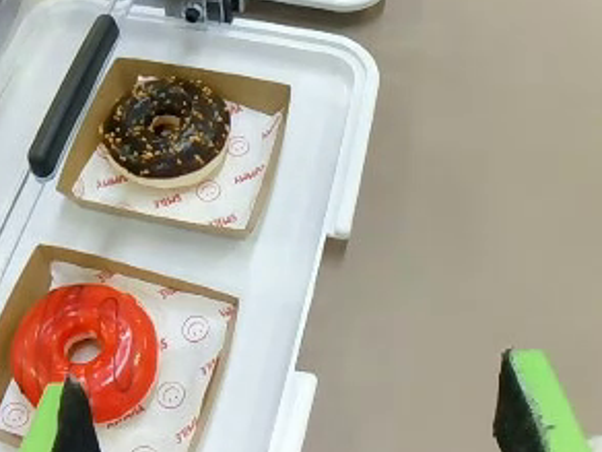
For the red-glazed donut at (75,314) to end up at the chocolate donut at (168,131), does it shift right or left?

Right.

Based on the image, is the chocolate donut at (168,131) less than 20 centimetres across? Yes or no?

Yes.

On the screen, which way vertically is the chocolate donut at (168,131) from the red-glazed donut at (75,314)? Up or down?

Up.

